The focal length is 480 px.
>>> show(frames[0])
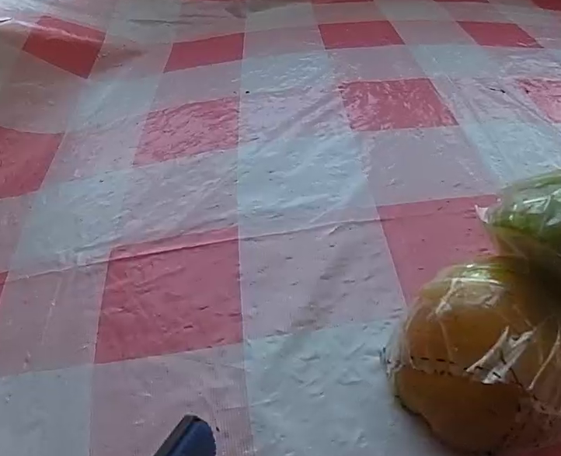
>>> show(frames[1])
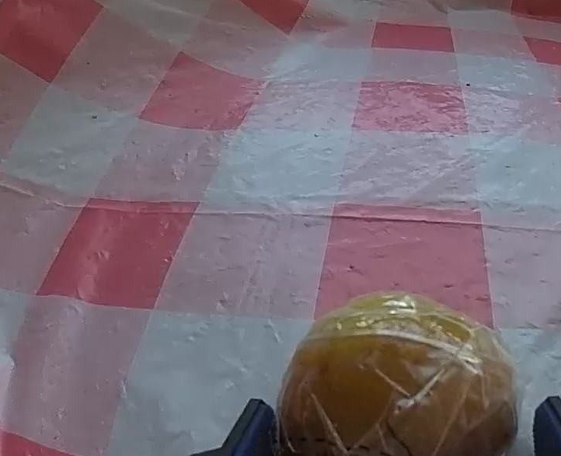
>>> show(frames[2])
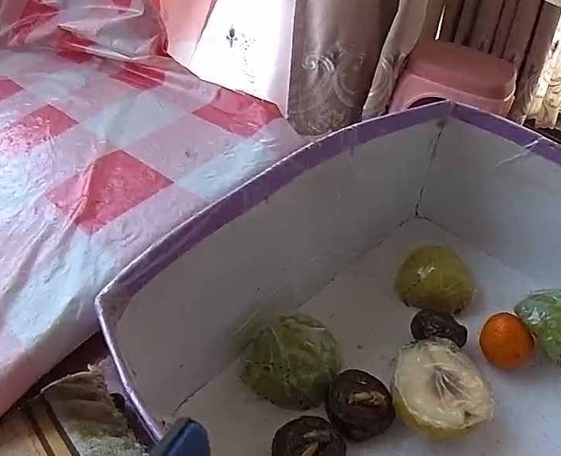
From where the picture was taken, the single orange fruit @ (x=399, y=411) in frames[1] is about 9.1 cm away.
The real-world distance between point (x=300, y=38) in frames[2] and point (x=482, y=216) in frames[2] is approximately 85.4 cm.
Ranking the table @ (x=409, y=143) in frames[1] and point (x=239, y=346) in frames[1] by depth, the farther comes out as the table @ (x=409, y=143) in frames[1].
